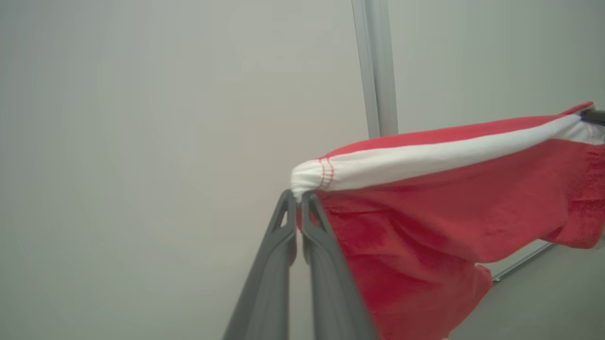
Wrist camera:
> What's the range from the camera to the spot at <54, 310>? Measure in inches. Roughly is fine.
About 12 inches.
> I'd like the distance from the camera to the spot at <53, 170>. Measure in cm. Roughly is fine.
About 29 centimeters.
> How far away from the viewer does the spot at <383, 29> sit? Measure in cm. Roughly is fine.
About 42 centimeters.
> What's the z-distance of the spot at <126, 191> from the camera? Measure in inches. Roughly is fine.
About 13 inches.
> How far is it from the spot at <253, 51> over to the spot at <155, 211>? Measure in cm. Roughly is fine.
About 28 centimeters.
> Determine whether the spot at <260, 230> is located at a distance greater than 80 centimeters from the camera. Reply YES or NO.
NO.
